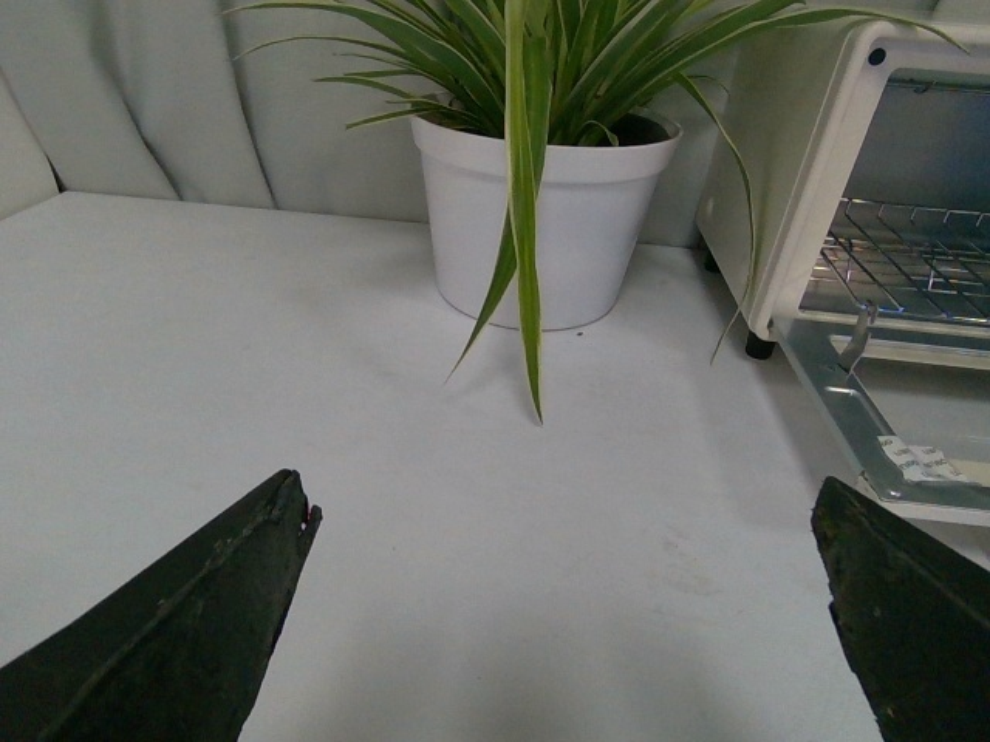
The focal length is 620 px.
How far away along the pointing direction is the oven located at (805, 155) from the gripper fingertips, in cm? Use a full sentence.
The axial distance from the jaws to the oven located at (805, 155) is 27.3 cm.
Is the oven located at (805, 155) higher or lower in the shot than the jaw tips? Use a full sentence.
In the shot, the oven located at (805, 155) appears higher than the jaw tips.
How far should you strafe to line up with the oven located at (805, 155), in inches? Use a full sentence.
Measured sideways from the fingers, the position of the oven located at (805, 155) is 6.3 in right.
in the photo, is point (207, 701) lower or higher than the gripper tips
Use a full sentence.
In the photo, point (207, 701) appears lower than the gripper tips.
